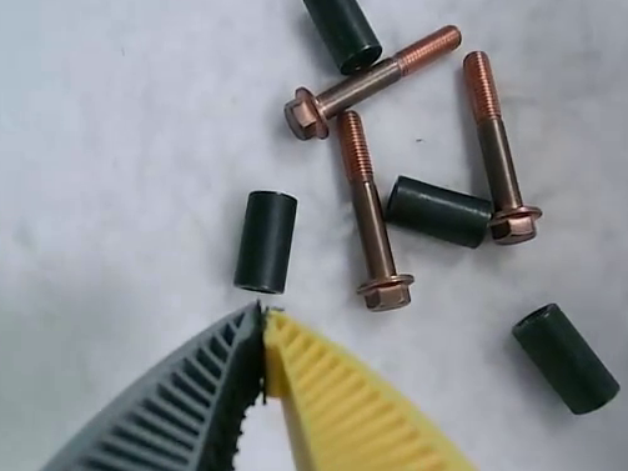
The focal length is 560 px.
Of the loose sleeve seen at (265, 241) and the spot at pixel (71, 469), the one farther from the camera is the loose sleeve seen at (265, 241).
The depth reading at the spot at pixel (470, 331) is eight inches.
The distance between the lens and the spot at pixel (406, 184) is eight inches.
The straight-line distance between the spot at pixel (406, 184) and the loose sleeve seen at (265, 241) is two inches.
